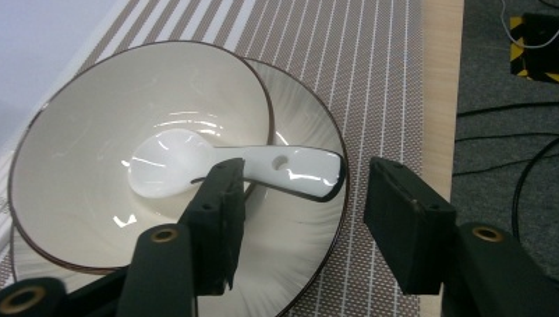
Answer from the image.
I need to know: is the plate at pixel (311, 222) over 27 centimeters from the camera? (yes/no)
no

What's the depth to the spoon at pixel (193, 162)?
15.7 centimeters

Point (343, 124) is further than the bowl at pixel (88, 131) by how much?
5.4 centimeters

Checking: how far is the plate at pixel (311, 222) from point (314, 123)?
5.9 centimeters

